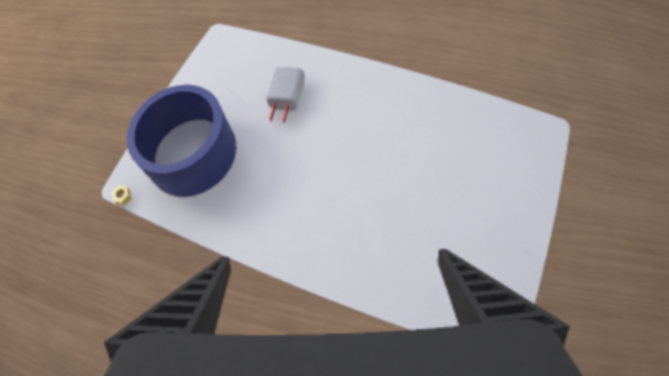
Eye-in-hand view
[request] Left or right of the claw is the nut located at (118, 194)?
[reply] left
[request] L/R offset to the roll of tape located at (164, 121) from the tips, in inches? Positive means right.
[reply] -6.3
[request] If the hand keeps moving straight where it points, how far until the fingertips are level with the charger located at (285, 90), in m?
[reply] 0.269
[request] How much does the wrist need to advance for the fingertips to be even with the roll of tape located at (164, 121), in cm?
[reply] 26.2
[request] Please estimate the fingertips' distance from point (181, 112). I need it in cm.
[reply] 30.4
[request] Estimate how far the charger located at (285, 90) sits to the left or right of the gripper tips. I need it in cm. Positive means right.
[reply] -4.1
